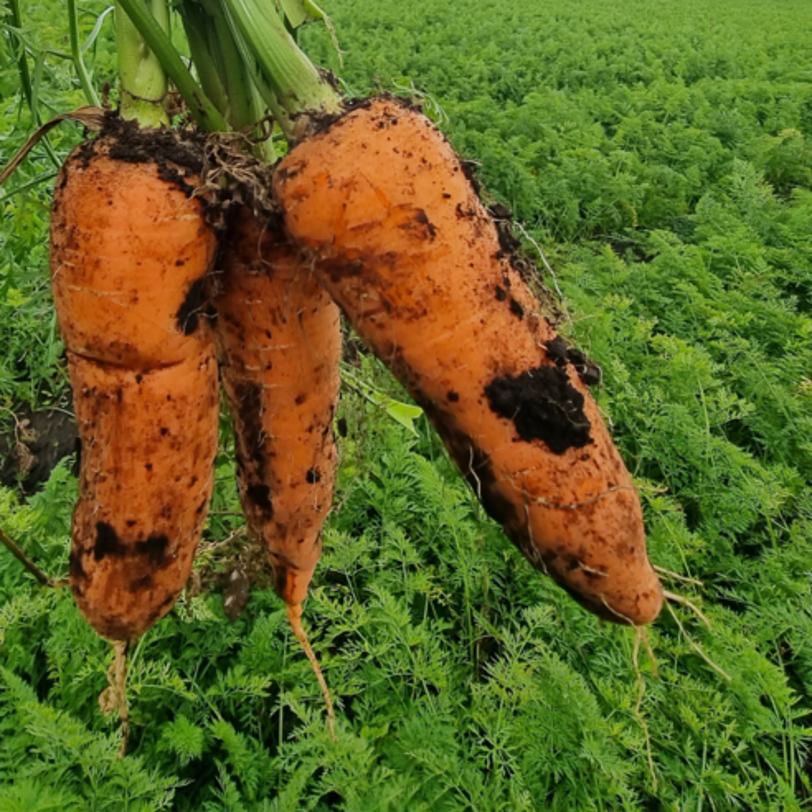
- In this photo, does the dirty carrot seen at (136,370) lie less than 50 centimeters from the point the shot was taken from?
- yes
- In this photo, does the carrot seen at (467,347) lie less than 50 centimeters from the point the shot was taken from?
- yes
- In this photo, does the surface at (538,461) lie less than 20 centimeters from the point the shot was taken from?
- no
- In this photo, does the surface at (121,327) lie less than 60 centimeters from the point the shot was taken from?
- yes
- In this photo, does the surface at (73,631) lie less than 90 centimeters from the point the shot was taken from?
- yes
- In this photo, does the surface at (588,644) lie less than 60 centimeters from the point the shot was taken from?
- yes
